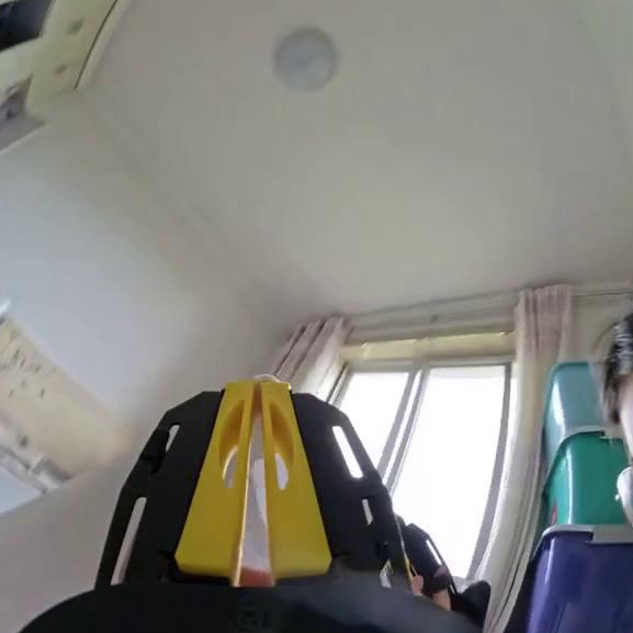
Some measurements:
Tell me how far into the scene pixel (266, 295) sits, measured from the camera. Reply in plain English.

The depth of pixel (266, 295) is 427.9 centimeters.

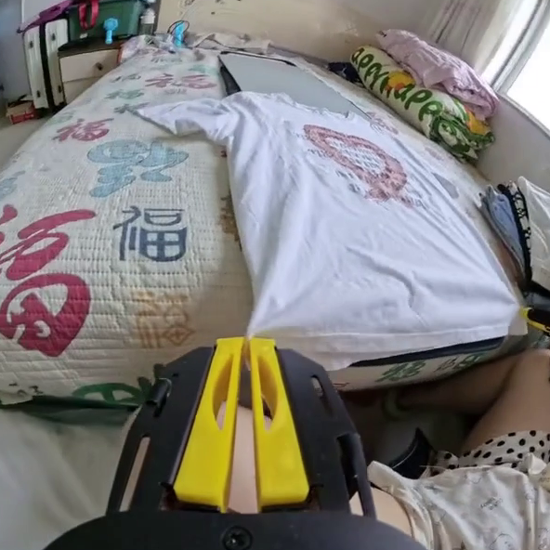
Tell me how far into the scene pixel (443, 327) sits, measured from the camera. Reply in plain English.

The depth of pixel (443, 327) is 45.7 centimeters.

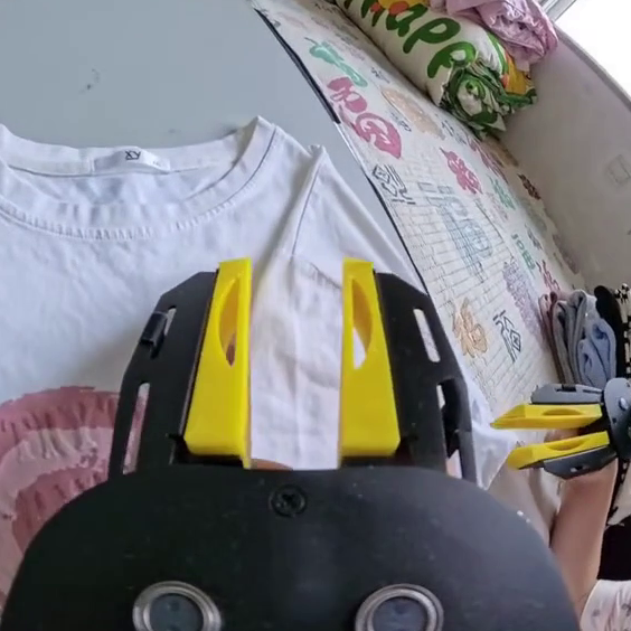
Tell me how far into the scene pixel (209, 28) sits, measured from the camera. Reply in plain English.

The depth of pixel (209, 28) is 40.0 centimeters.

